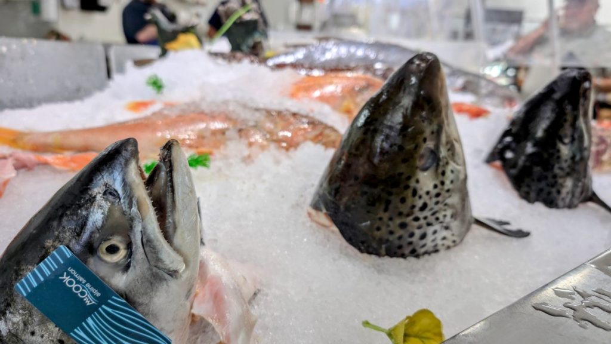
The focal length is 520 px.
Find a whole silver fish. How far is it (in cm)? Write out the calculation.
Pixel: (385, 65)
Edge pixels: (269, 58), (518, 97)
Apparent span = √((518 − 269)² + (97 − 58)²) = 252 px
Physical span ≈ 55.1 cm
Depth = focal length × physical span / apparent span = 520 × 55.1 / 252 = 113.7 cm
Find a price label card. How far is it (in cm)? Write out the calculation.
Pixel: (84, 303)
Edge pixels: (30, 271), (170, 342)
Apparent span = √((170 − 30)² + (342 − 271)²) = 157 px
Physical span ≈ 8.6 cm
Depth = focal length × physical span / apparent span = 520 × 8.6 / 157 = 28.5 cm
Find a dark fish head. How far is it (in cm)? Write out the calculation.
Pixel: (400, 170)
Edge pixels: (383, 254), (425, 52)
Apparent span = √((425 − 383)² + (254 − 52)²) = 206 px
Physical span ≈ 17.6 cm
Depth = focal length × physical span / apparent span = 520 × 17.6 / 206 = 44.4 cm
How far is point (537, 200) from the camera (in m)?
0.605
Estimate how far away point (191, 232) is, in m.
0.325
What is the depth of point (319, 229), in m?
0.493
